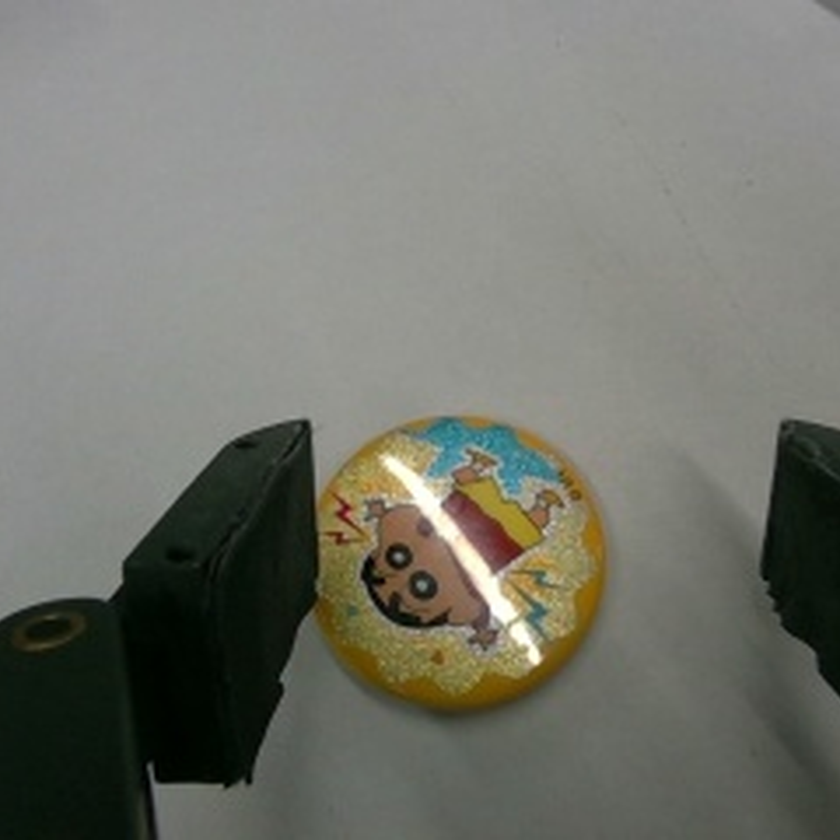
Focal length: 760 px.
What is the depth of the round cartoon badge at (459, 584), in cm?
11.2
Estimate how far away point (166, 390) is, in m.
0.132
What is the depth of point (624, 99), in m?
0.156
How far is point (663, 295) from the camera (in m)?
0.135
